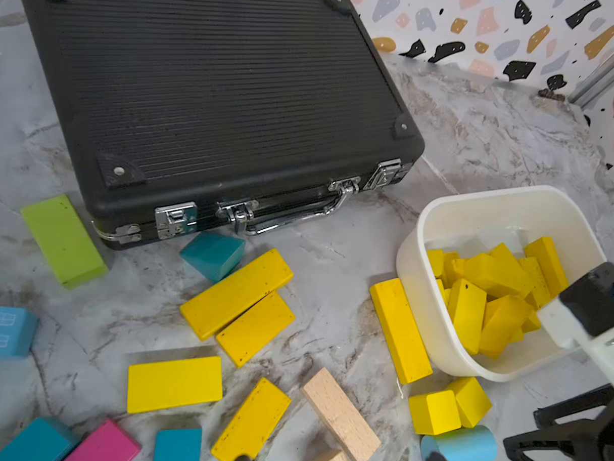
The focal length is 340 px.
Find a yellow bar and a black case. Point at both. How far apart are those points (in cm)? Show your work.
Yellow bar: at (214, 308), depth ≈ 26.5 cm
Black case: at (234, 115), depth ≈ 27.2 cm
Gap across the image ≈ 14.5 cm
Depth gap = 27.2 - 26.5 = 0.7 cm
Total distance = √(gap across the image² + depth gap²) = √(14.5² + 0.7²) = 14.5 cm
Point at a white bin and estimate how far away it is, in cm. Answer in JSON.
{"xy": [466, 222], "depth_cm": 38.9}
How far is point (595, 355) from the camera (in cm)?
20.3
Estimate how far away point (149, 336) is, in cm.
25.6
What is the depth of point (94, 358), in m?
0.240
